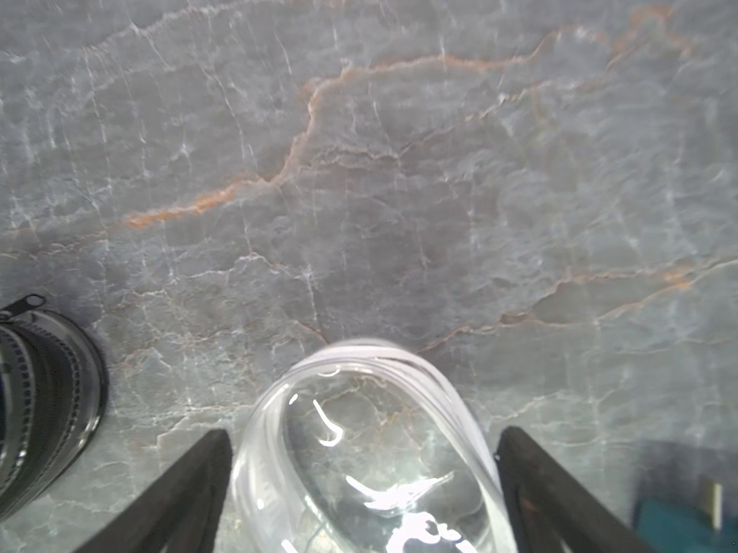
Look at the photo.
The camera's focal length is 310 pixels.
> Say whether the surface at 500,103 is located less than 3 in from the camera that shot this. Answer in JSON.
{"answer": false}
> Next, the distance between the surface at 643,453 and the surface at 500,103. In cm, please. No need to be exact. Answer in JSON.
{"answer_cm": 15}
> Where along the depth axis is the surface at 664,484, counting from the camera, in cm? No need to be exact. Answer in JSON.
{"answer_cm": 13}
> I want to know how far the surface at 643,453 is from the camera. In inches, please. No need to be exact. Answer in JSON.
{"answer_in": 5}
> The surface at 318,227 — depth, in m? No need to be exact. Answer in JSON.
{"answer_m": 0.14}
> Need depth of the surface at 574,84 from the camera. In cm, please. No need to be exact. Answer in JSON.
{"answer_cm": 13}
